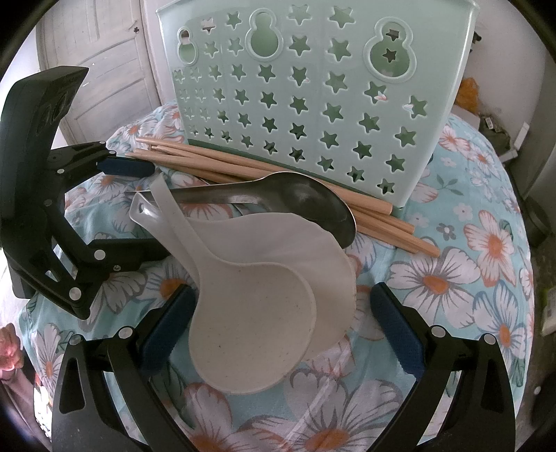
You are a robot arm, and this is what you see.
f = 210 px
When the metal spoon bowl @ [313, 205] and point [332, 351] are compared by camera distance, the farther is the metal spoon bowl @ [313, 205].
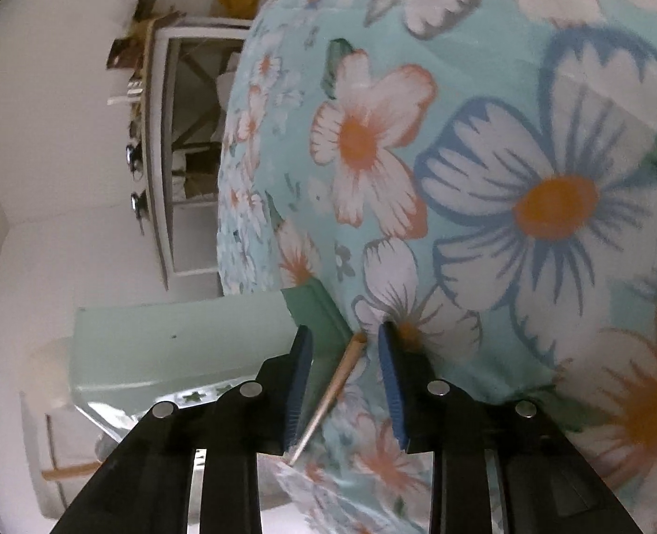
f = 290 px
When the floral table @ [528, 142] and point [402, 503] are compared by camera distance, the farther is point [402, 503].
